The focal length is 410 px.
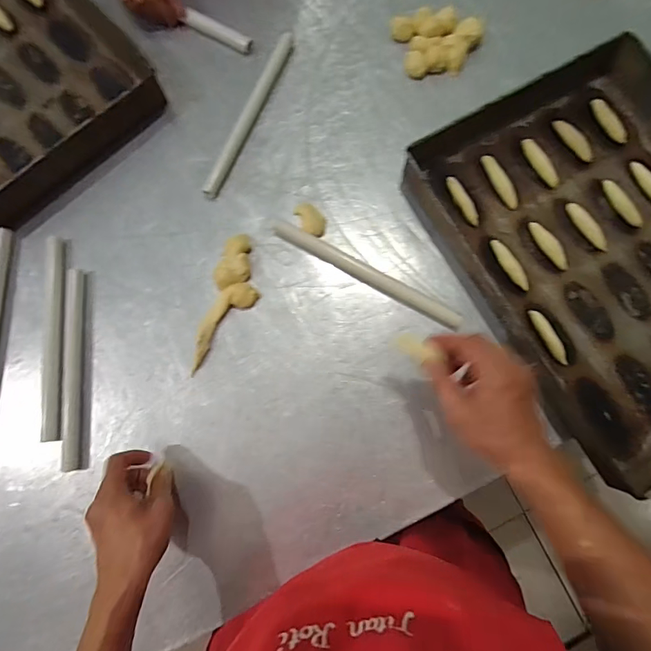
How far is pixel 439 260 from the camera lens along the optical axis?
22.88 inches

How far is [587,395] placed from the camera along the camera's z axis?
53.4cm

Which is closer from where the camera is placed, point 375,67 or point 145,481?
point 145,481

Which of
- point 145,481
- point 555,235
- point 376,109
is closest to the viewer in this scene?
point 145,481

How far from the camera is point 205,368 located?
1.856ft

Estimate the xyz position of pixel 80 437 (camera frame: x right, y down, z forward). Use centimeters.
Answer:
(-32.4, 14.9, 54.8)

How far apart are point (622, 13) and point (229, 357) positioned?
785 millimetres

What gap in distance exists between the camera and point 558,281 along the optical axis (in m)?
0.567

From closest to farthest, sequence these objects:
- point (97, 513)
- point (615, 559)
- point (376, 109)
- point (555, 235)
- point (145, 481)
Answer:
point (615, 559) → point (97, 513) → point (145, 481) → point (555, 235) → point (376, 109)

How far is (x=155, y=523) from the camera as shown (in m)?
0.442

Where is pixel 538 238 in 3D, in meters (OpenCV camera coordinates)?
(0.295, -0.122, 0.575)

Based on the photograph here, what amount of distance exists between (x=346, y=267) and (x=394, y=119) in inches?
9.84

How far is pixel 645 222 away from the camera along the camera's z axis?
56.9cm

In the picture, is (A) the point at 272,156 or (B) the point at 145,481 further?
(A) the point at 272,156

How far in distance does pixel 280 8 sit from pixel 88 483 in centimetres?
75.7

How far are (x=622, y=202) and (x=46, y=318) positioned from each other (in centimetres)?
81.4

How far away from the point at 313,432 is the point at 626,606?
0.345 meters

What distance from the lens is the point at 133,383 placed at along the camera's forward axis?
22.13 inches

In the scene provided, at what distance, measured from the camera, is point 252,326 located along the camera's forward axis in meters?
0.575

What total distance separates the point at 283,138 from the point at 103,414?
18.48 inches

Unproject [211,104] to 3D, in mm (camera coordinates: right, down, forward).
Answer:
(-175, -340, 636)

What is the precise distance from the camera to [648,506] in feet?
4.403

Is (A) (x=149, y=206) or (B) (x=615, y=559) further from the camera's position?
(A) (x=149, y=206)
